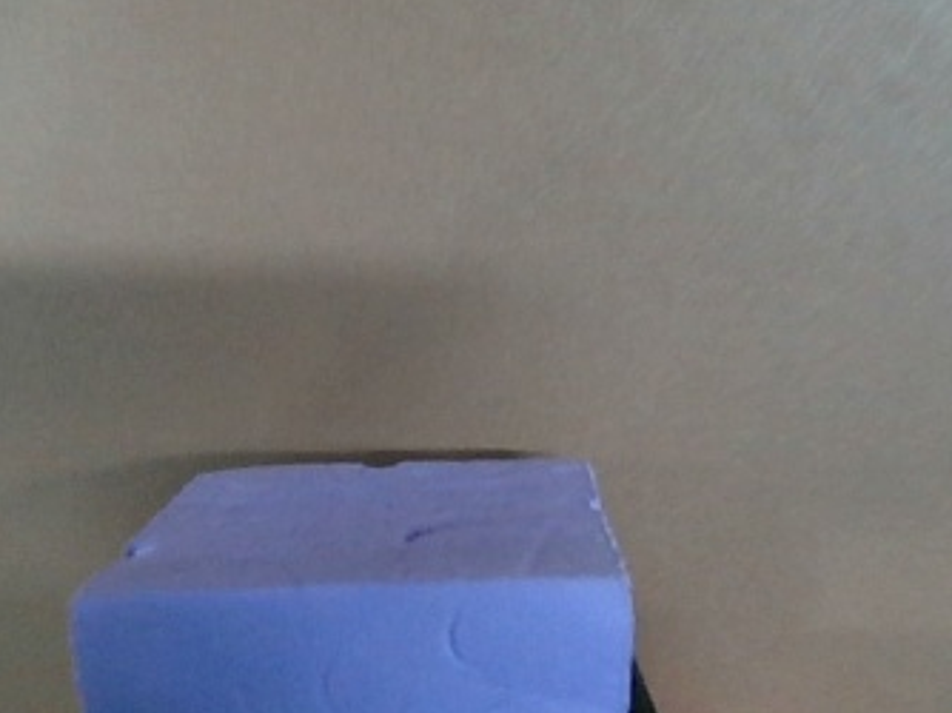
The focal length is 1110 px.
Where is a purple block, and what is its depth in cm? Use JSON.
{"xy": [354, 674], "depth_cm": 11.4}
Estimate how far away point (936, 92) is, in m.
0.180
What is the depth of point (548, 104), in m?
0.186
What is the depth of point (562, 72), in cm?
18.6
